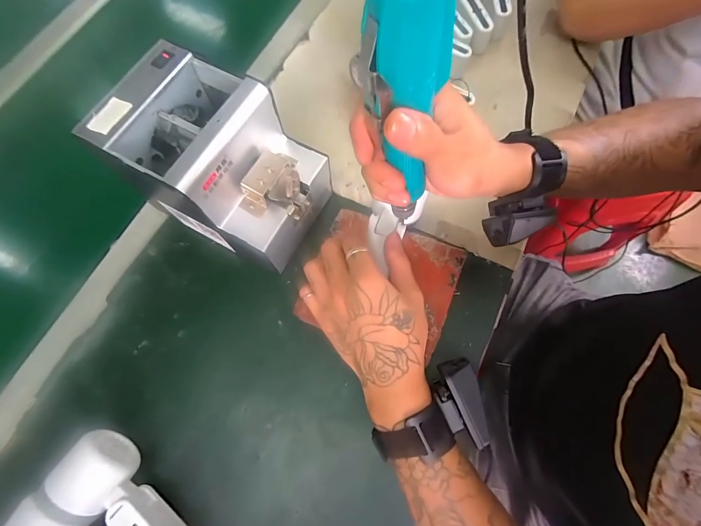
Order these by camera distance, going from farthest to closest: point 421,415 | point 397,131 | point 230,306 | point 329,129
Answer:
point 329,129 > point 230,306 > point 421,415 > point 397,131

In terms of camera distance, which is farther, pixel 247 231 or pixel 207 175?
pixel 247 231

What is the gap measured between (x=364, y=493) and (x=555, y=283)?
0.416 m

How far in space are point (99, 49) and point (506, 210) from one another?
52.34 inches

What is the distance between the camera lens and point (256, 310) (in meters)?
0.381

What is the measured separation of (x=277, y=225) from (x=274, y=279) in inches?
3.57

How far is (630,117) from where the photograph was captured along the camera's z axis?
297 mm

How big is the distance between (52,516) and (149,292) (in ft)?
0.667

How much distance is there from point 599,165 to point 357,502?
37.7 cm

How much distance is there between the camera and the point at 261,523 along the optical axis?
1.024 ft

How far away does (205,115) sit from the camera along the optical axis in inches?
14.11

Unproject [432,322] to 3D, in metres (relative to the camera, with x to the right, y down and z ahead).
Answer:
(0.081, 0.058, 0.330)

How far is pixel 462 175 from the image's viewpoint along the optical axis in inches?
9.01

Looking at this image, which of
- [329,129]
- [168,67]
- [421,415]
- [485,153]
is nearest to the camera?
[485,153]

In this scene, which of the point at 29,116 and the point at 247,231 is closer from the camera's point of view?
the point at 247,231

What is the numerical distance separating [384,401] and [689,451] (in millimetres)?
197

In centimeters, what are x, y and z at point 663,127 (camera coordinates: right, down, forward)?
(27.3, -11.8, 29.1)

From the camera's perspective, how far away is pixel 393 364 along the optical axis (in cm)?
27.0

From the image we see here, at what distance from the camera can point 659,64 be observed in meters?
0.475

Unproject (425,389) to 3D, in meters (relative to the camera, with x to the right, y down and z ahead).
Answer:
(0.061, 0.103, 0.271)

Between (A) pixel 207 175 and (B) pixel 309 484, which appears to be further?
(B) pixel 309 484

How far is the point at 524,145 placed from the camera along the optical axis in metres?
0.273

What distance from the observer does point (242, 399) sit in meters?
0.348
